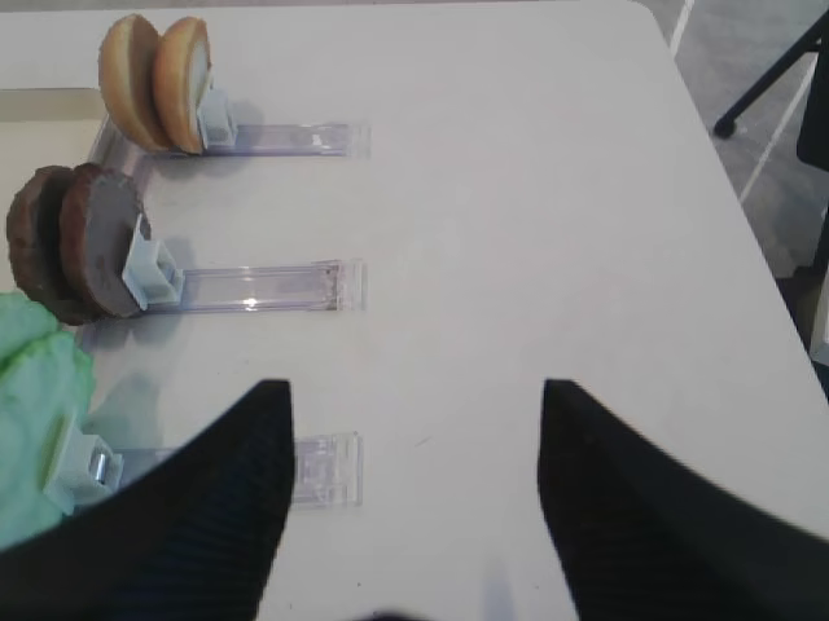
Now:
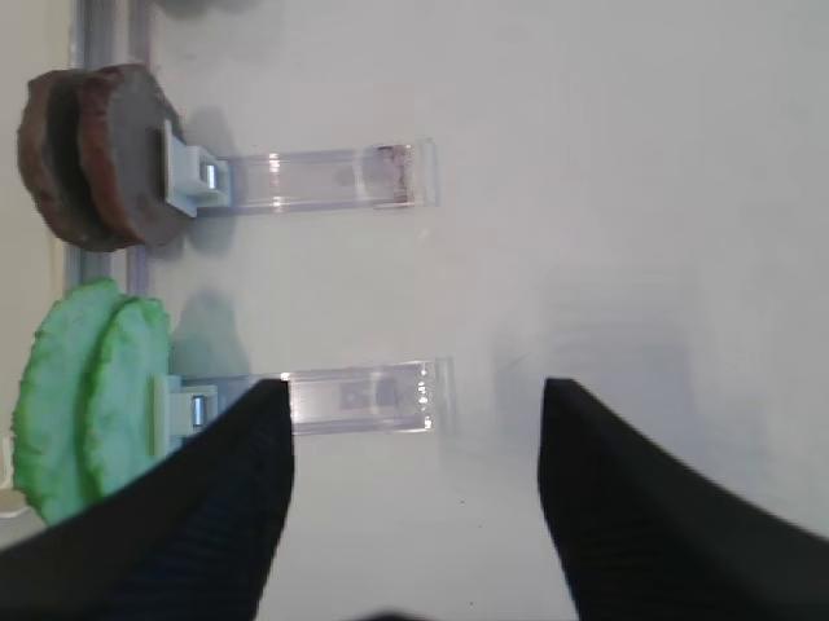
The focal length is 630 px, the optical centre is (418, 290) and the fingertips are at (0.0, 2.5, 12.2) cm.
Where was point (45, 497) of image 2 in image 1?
out of view
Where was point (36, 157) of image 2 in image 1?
[24, 210]
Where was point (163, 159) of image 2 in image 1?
[129, 247]
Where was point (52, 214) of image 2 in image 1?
[20, 259]
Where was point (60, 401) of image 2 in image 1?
out of view
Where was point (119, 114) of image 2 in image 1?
[102, 193]
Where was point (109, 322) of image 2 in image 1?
[39, 338]
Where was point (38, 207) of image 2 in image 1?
[10, 254]
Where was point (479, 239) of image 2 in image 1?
[398, 336]
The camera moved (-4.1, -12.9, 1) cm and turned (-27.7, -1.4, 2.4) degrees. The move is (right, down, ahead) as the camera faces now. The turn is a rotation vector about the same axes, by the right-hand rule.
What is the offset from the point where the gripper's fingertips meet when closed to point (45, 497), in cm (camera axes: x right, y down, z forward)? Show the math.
Match in image 1: out of view, so can't triangulate
Depth ≈ 22.6 cm
Right of the camera ≈ -13.2 cm
Down from the camera ≈ 7.3 cm
From the fingertips = (right, down, depth) - fingertips = (-13.2, 7.3, 22.6) - (0.0, 2.5, 12.2) = (-13.2, 4.8, 10.4) cm
Between the fingers? no
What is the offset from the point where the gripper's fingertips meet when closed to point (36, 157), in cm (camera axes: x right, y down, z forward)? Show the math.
Match in image 1: (24, 210)
Lens distortion: small
Corrected for the turn = (24, 210) rotated by (27.7, 1.4, -2.4) degrees = (-41, -123)
Disparity in y = -123 - 157 = -280 px
Pixels from centre = -123 - 290 = -413 px
Depth = (focal length × move down - pixels from centre × move ahead) / disparity = (630 × (-12.9) - (-413) × 1) / (-280) = (-8127 - (-413)) / (-280) = -7714 / (-280) = 27.6 cm
Right of the camera ≈ -16.5 cm
Down from the camera ≈ -5.8 cm
From the fingertips = (right, down, depth) - fingertips = (-16.5, -5.8, 27.6) - (0.0, 2.5, 12.2) = (-16.5, -8.3, 15.4) cm
Between the fingers? no
